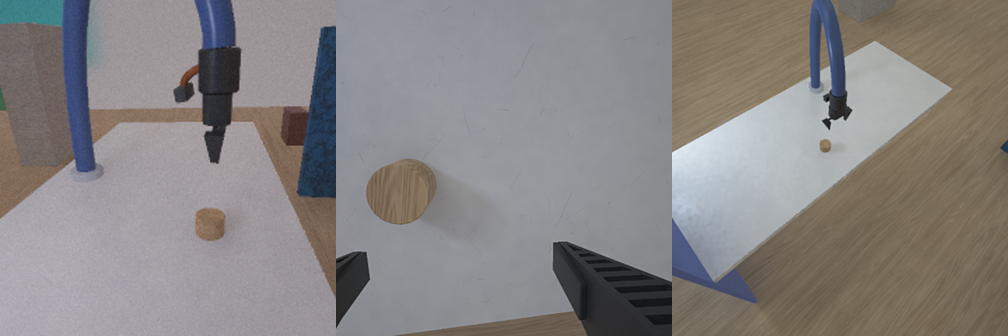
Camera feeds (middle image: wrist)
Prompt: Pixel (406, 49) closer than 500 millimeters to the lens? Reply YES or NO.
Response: YES

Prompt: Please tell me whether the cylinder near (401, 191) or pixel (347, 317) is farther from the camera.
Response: Pixel (347, 317)

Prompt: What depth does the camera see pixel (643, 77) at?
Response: 231 millimeters

